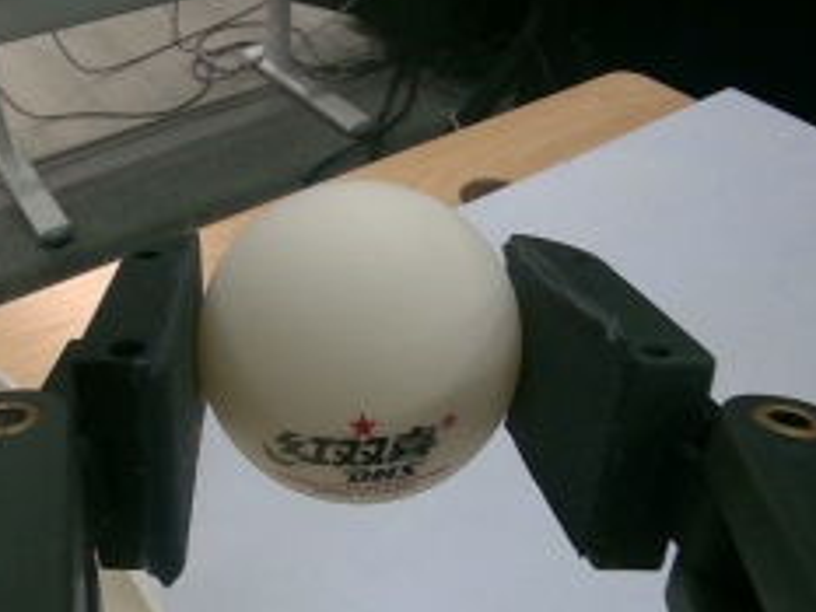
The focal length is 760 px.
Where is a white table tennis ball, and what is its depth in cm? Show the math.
Position in the image: (358, 340)
Opposite edges: (360, 183), (360, 501)
Span in the image = 501 - 183 = 318 px
Actual span: about 4.4 cm
Depth = focal length * actual span / span in the image = 760 * 4.4 / 318 = 10.5 cm
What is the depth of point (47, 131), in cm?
185.5
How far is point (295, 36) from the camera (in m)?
2.249
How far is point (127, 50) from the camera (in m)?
2.183
